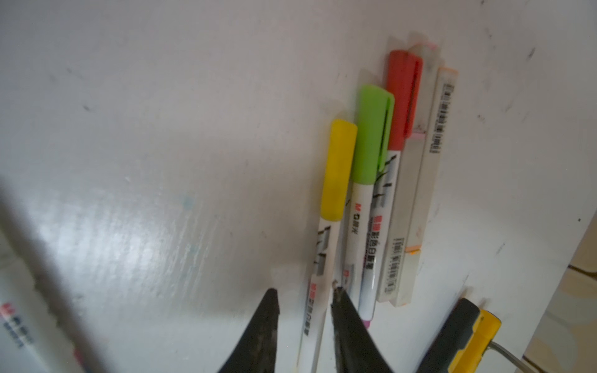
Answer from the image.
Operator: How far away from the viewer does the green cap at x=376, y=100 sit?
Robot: It's about 9.2 centimeters away.
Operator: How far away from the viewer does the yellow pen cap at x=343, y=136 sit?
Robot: It's about 8.9 centimeters away.
